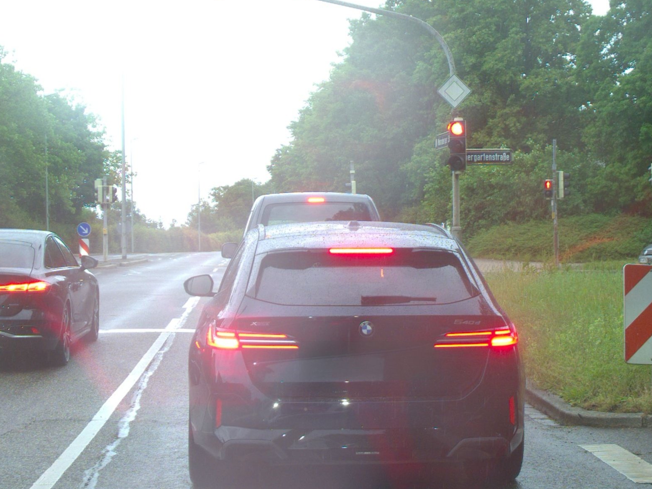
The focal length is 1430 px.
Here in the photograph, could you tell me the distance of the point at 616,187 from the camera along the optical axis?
52645mm

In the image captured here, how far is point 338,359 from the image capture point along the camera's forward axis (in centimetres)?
731

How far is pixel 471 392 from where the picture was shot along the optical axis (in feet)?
24.3

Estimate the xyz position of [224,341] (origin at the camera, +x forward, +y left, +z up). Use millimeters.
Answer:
(7423, 525, -498)

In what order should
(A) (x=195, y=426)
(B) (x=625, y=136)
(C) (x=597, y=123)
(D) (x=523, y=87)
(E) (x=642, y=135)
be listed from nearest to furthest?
(A) (x=195, y=426)
(E) (x=642, y=135)
(B) (x=625, y=136)
(C) (x=597, y=123)
(D) (x=523, y=87)

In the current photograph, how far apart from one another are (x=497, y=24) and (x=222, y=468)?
57.2m

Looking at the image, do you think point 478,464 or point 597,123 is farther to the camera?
point 597,123

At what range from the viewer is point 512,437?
7348 millimetres

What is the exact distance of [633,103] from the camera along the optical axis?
2039 inches

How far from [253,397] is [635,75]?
46782 mm

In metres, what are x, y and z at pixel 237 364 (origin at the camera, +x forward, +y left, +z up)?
(7.30, 0.45, -0.61)

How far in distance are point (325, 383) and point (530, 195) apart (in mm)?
47226

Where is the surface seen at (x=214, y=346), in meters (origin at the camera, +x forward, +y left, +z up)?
(7.38, 0.57, -0.52)

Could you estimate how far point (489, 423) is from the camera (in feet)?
24.0

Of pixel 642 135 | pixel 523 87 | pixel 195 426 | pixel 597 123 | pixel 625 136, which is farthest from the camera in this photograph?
pixel 523 87

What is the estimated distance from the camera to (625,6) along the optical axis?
56417 mm

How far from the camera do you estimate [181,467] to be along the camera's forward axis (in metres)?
7.30

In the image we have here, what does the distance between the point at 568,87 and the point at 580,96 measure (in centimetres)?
307

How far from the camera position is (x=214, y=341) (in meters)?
7.39

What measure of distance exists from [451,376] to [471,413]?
8.4 inches

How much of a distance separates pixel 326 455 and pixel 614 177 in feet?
154

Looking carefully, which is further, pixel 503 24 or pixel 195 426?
pixel 503 24
